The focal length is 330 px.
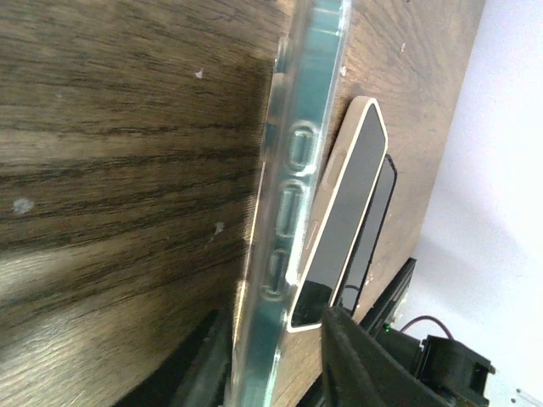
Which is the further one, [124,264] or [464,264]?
[464,264]

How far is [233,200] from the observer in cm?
13.4

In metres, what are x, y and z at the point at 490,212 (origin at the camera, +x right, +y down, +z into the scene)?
(0.451, 0.012, 0.687)

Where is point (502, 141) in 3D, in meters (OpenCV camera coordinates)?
(0.456, -0.131, 0.658)

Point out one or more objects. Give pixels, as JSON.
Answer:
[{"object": "clear plastic phone case", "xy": [293, 153]}]

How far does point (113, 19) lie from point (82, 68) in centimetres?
1.4

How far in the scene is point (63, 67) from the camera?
7.1cm

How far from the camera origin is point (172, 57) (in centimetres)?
9.3

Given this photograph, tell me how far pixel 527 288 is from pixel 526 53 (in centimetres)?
46.2

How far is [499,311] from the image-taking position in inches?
27.89

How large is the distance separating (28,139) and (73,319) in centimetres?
4.9

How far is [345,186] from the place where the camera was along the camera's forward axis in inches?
8.14

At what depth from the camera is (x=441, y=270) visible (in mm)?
756

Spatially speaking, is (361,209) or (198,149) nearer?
(198,149)

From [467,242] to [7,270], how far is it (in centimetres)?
80.6

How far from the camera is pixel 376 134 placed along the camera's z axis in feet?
0.75

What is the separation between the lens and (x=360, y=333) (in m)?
0.07

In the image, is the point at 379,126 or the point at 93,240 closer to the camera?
the point at 93,240
